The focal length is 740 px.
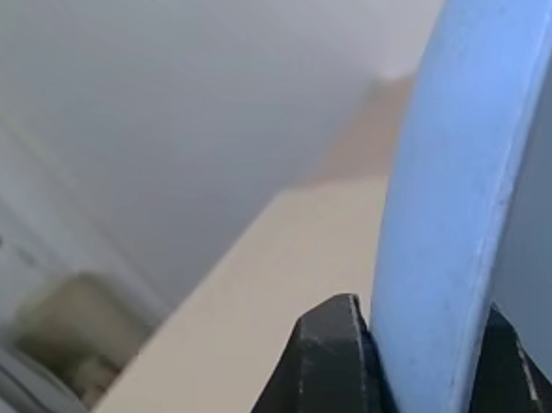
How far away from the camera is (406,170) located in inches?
2.95

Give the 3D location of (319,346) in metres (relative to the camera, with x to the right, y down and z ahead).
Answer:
(0.004, 0.014, 0.073)

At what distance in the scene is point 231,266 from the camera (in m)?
0.769

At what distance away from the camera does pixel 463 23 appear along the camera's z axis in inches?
3.05

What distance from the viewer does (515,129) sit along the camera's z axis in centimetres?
6.4

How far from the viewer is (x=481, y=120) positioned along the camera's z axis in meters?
0.068

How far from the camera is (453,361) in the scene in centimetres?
6.3

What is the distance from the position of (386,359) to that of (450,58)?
31mm

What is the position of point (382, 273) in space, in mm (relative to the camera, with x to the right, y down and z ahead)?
(11, 7, 74)

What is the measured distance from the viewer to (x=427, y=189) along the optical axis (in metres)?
0.071

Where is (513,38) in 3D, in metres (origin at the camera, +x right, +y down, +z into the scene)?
(0.022, -0.016, 0.069)

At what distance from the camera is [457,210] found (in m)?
0.066

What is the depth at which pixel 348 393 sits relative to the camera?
0.066 meters
